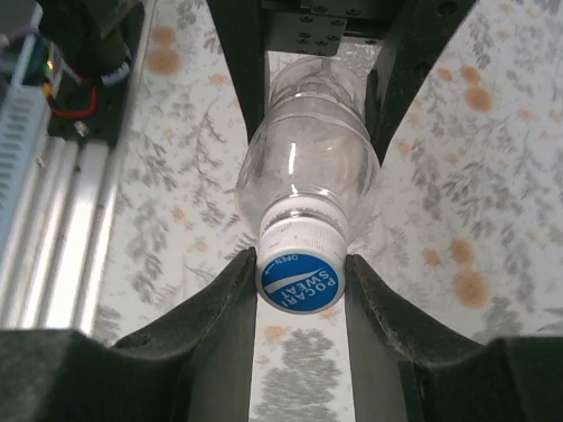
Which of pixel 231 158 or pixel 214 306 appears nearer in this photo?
pixel 214 306

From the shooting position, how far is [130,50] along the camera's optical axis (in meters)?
0.507

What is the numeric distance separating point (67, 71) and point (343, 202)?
425 millimetres

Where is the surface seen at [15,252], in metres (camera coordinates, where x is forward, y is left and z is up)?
(0.425, 0.249, -0.039)

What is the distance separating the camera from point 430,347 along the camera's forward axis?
0.233ft

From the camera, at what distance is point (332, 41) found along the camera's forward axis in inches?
8.95

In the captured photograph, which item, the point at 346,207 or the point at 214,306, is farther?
the point at 346,207

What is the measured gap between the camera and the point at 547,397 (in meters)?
0.031

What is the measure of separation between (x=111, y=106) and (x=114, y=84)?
0.029m

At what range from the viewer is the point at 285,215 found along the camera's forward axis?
0.494ft

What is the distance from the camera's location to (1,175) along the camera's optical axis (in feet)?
1.482

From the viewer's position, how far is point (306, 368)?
0.417m

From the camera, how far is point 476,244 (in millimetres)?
489

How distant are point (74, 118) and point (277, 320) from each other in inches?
11.67

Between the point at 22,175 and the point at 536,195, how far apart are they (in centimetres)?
58.1

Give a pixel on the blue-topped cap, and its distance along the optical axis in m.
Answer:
(301, 278), 0.138 m

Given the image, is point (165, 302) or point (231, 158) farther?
point (231, 158)

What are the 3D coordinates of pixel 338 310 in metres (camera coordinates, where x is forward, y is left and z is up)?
(0.442, -0.058, -0.100)
